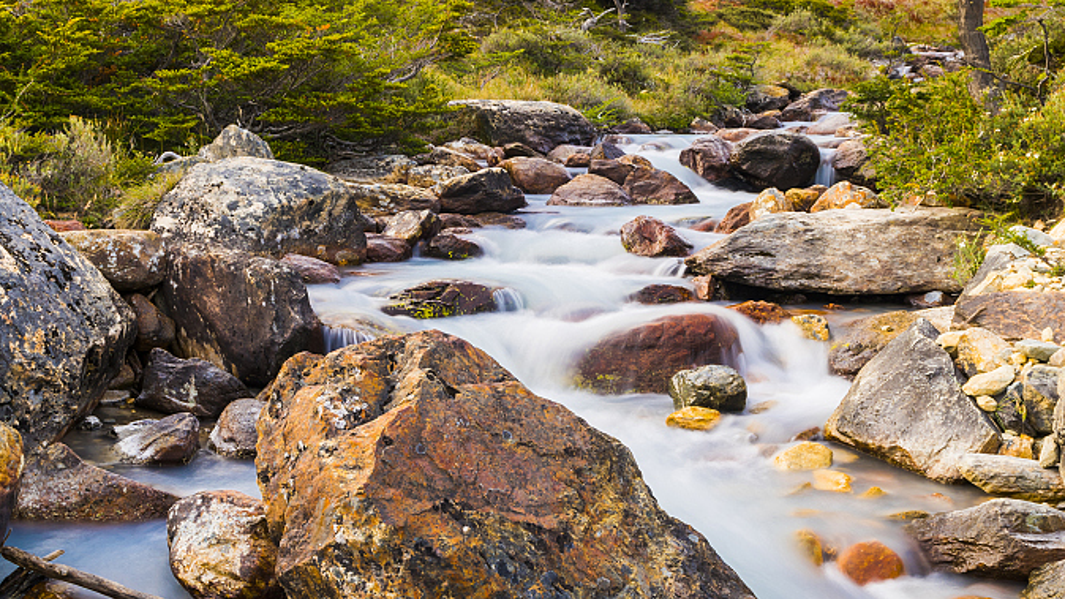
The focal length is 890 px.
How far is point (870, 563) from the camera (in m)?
5.07
